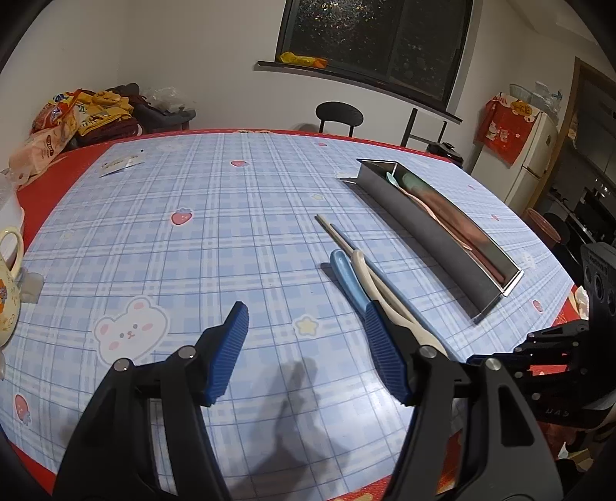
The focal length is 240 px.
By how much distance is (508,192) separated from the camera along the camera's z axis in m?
1.31

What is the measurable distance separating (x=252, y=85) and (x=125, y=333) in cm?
125.3

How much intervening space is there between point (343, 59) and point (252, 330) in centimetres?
152.5

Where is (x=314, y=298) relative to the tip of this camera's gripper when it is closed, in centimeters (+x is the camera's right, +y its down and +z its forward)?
(0.6, 0.6, 5.9)

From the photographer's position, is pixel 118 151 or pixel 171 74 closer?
pixel 118 151

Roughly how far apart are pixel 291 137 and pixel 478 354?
532 mm

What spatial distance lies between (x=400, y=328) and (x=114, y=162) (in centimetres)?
47.8

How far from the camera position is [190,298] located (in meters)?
0.17

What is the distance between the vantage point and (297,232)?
0.25 metres

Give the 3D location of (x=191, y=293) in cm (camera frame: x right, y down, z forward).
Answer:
(-9.2, 3.6, 16.9)

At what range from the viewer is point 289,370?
0.14 meters

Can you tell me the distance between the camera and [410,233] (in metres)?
0.29

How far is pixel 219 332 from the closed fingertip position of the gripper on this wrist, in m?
0.05

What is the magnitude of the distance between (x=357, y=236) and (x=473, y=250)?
0.18m

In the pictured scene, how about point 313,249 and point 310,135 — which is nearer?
point 313,249

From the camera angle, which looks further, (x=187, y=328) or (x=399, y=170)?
(x=399, y=170)

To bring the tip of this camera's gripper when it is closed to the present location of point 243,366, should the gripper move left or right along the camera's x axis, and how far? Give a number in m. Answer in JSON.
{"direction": "left", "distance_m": 0.041}

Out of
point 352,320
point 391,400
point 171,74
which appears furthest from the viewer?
point 171,74

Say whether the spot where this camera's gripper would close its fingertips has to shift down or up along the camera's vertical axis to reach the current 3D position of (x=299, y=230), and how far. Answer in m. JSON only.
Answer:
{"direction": "up", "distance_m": 0.053}

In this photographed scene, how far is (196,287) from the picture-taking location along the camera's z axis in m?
0.17

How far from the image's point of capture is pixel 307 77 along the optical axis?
103.5 centimetres

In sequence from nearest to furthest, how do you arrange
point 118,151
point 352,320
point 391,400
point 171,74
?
1. point 391,400
2. point 352,320
3. point 118,151
4. point 171,74

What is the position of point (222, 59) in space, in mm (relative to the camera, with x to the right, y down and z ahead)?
(-423, -931, 844)

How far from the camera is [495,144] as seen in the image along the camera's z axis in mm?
1322

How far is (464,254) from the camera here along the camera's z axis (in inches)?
8.45

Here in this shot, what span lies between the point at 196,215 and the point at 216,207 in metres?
0.03

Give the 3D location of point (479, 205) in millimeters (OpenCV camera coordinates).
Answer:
(409, -99, 455)
